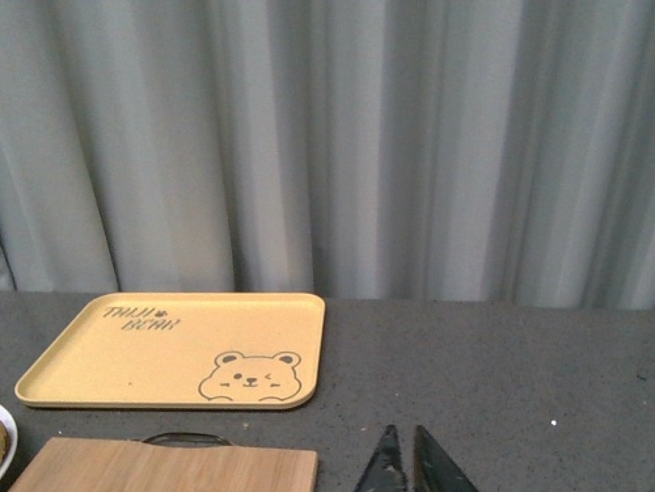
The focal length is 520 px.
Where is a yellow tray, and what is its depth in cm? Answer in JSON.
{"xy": [224, 350], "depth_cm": 61.7}
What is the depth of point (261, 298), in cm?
71.9
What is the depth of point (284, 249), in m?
0.698
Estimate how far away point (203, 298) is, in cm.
72.2
